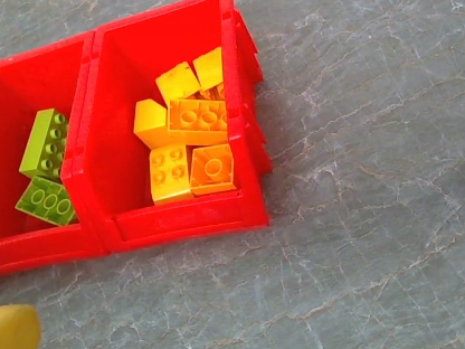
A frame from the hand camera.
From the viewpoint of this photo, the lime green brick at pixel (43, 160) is 37.4 cm away.
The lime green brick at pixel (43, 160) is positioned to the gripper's left.
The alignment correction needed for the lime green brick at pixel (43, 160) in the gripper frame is 18.7 cm left and 8.9 cm down.
